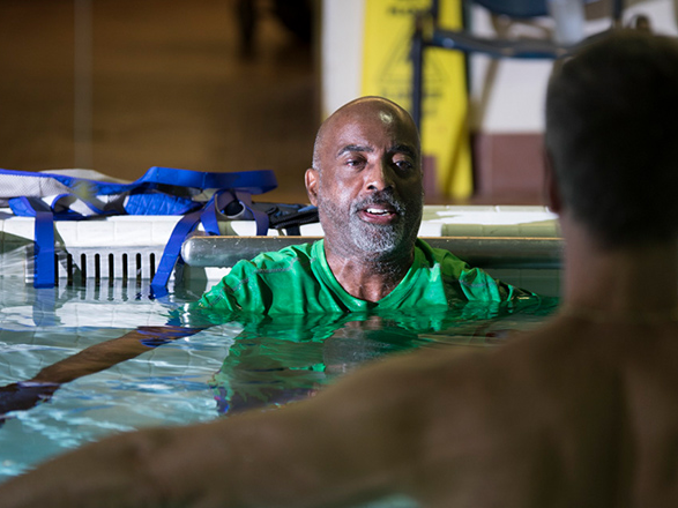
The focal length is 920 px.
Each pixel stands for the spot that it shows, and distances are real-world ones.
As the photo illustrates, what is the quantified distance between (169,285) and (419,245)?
0.85 m

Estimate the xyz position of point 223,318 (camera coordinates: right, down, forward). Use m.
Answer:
(-0.29, 0.16, 2.38)

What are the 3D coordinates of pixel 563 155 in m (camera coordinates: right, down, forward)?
(0.17, -0.08, 0.71)

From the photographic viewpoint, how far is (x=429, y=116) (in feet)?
17.5

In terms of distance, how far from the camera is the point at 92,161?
7.60 m

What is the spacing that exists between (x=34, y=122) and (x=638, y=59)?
8.52 m

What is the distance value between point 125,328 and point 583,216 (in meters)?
1.80

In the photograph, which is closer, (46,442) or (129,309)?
(46,442)

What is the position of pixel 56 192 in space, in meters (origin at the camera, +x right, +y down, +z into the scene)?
(-0.98, -0.22, 3.29)

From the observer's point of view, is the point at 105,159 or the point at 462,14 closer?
the point at 462,14

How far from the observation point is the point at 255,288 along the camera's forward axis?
2348 mm

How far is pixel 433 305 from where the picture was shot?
7.91ft

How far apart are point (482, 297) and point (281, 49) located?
33.9 ft

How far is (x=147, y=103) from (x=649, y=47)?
960 cm

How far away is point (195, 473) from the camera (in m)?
0.74

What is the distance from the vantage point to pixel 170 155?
771cm

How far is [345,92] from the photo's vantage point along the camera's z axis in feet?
19.0

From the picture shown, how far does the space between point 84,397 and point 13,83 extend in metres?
8.96

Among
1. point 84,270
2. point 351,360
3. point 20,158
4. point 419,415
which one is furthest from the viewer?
point 20,158

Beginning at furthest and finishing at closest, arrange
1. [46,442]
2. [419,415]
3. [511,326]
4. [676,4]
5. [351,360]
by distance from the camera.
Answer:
[676,4] → [511,326] → [351,360] → [46,442] → [419,415]

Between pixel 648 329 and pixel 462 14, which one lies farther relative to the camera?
pixel 462 14

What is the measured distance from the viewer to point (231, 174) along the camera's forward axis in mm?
3267

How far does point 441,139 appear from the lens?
5.36 m
